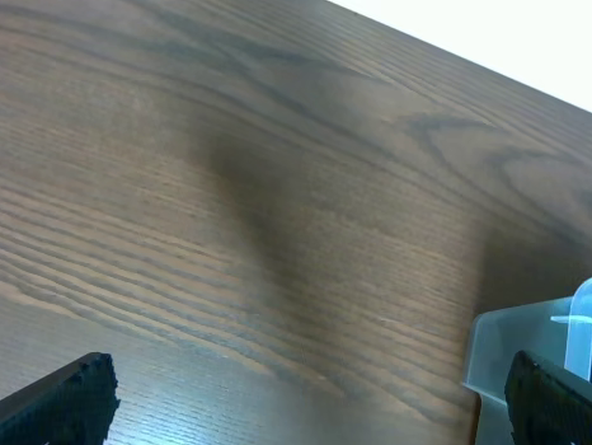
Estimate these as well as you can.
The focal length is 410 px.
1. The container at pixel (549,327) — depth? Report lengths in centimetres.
25.8
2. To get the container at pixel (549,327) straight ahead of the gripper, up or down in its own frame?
down
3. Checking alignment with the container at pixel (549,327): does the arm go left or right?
right
